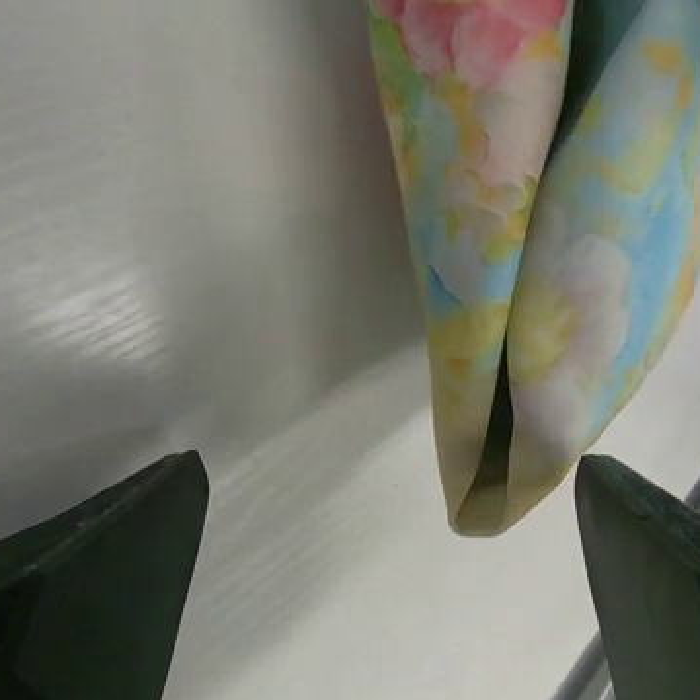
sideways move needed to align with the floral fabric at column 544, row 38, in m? My estimate is 0.027 meters to the right.
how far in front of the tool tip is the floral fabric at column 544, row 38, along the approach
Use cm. 4.4 centimeters along the approach axis.
